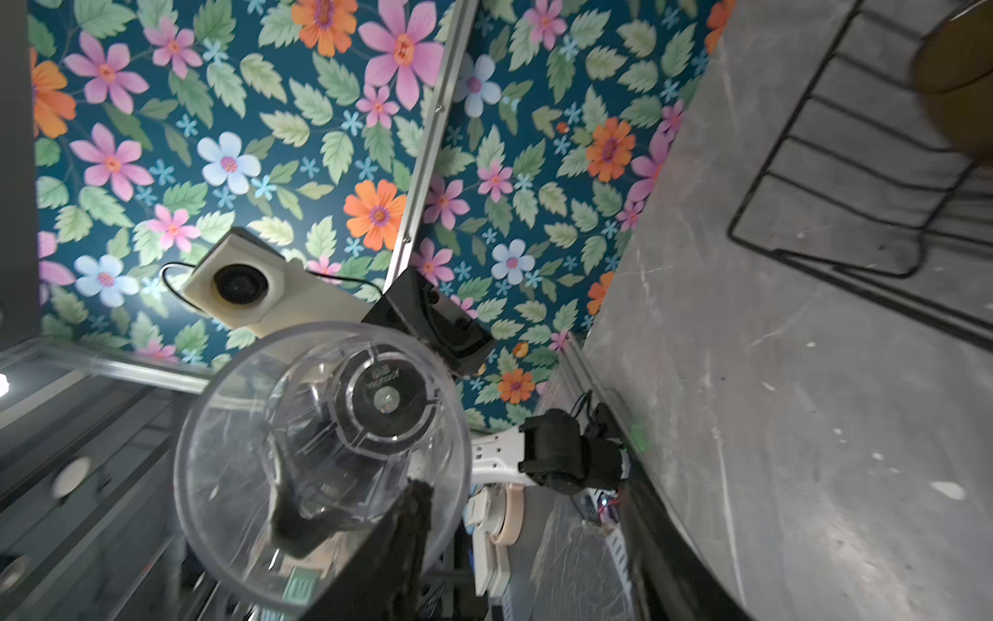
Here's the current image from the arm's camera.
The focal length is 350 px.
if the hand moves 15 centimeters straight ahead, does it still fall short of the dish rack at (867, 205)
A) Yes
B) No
A
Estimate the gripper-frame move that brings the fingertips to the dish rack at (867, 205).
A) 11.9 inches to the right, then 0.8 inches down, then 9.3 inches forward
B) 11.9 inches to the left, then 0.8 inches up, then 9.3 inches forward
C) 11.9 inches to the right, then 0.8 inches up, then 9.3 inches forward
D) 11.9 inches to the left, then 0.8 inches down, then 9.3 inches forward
C
